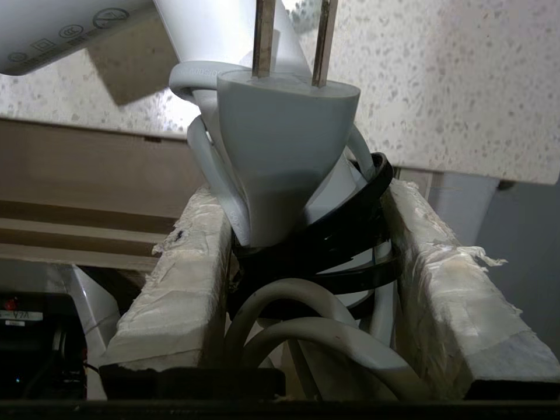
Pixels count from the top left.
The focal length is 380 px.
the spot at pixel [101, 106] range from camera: 216 mm
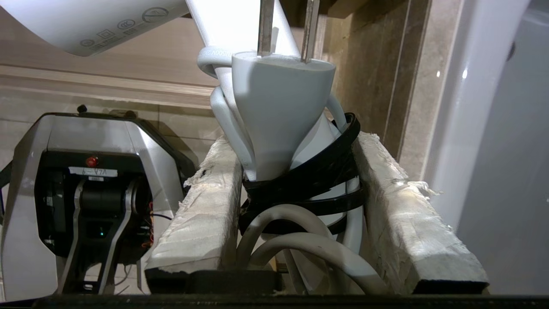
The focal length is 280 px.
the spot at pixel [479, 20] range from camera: 423 mm
